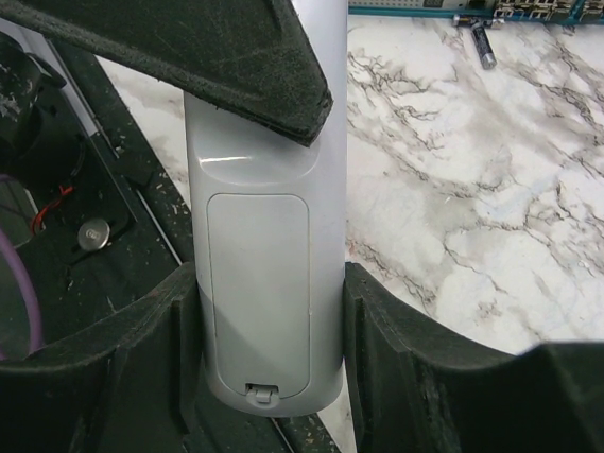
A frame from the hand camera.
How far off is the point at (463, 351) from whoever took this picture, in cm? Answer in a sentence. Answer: The point at (463, 351) sits about 7.0 cm away.
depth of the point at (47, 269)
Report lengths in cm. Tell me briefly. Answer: Maybe 35.4 cm.
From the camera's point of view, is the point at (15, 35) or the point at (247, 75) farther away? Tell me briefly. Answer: The point at (15, 35), I'd say.
